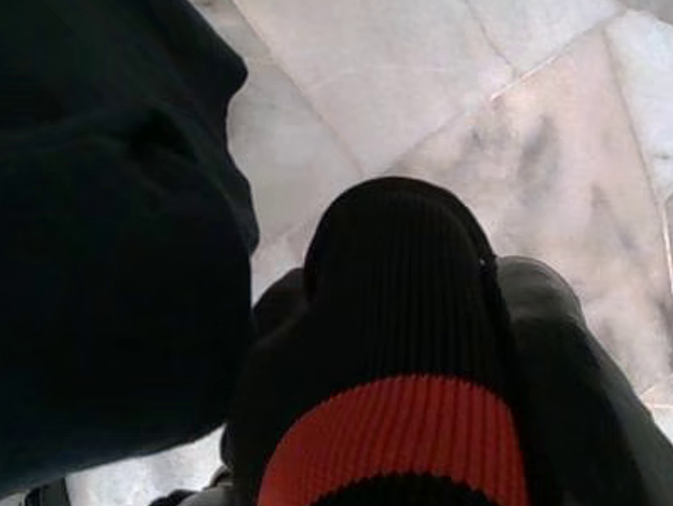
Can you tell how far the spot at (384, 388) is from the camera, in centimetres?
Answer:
around 6.1 centimetres
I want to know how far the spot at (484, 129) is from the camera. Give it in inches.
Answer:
around 26.3 inches
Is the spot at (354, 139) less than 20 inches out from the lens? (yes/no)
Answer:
no
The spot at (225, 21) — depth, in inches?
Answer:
around 26.8 inches
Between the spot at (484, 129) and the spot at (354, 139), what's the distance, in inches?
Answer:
around 5.1 inches
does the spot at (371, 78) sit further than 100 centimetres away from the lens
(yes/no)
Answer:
no
